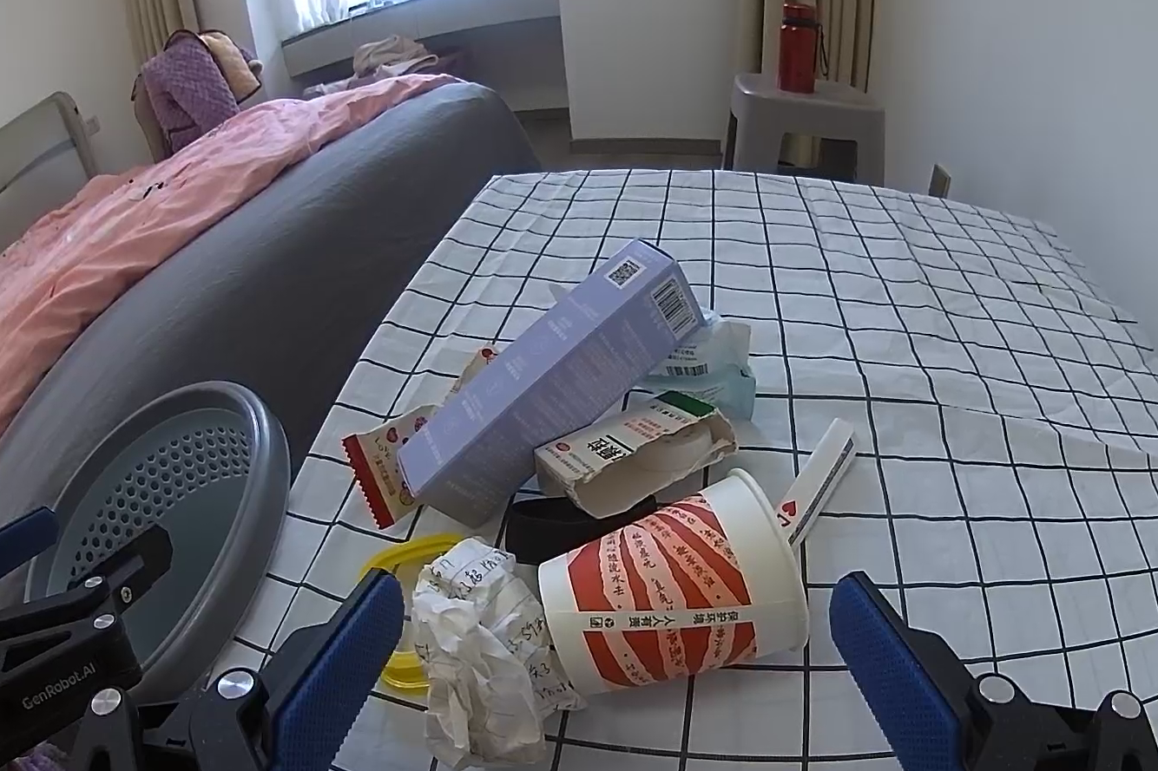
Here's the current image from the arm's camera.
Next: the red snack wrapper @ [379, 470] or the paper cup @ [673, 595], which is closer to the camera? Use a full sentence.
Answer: Between the red snack wrapper @ [379, 470] and the paper cup @ [673, 595], the one more in the foreground is the paper cup.
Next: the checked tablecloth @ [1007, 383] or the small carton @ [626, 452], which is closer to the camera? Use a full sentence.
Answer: Between the checked tablecloth @ [1007, 383] and the small carton @ [626, 452], the one more in the foreground is the small carton.
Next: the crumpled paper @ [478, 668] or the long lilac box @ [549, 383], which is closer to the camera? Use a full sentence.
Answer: Between the crumpled paper @ [478, 668] and the long lilac box @ [549, 383], the one more in the foreground is the crumpled paper.
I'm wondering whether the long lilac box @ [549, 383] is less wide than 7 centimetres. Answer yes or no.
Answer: yes
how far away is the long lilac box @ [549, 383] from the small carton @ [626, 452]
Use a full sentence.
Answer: The real-world distance between the small carton @ [626, 452] and the long lilac box @ [549, 383] is approximately 4.2 centimetres.
